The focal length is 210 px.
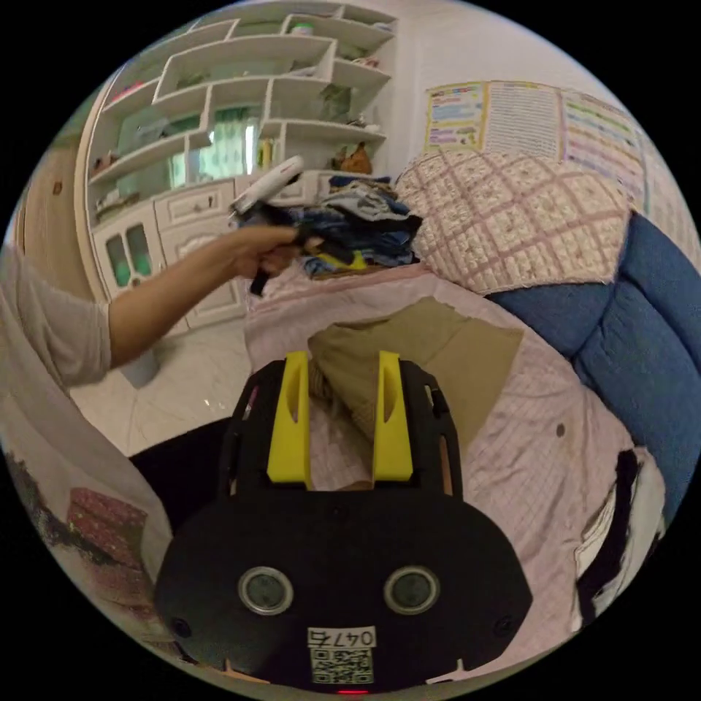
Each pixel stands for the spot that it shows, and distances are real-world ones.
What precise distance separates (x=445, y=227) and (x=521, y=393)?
1072mm

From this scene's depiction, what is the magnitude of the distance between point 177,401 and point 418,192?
2.65 metres

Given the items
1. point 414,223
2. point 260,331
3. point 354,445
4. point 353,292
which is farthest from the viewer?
point 414,223

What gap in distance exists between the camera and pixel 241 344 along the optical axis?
6.652ft

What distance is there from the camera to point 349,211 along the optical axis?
39.55 inches

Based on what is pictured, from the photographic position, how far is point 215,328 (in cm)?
223.5

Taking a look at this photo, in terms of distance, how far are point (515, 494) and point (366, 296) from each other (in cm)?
89.7

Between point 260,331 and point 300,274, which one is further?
point 300,274

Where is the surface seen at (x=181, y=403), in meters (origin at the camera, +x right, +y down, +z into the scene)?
(-1.541, 0.409, 1.456)

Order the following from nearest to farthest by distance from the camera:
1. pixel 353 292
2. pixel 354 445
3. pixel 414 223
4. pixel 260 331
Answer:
pixel 354 445 < pixel 260 331 < pixel 353 292 < pixel 414 223

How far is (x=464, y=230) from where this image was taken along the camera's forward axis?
968 millimetres

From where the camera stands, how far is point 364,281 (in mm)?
1048

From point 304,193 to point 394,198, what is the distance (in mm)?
1048

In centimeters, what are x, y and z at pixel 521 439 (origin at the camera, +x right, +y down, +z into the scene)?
(46.4, 22.2, 42.5)

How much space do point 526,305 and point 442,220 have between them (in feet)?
2.40

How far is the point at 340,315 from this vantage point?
78.5cm

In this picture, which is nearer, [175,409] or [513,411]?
[513,411]

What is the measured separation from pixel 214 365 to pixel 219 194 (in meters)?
1.68

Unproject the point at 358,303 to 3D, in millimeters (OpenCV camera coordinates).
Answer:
(27, -234, 868)

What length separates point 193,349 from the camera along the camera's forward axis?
1.98 meters

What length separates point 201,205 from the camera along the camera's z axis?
1309 millimetres

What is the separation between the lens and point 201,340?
81.96 inches

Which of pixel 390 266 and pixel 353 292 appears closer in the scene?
pixel 353 292
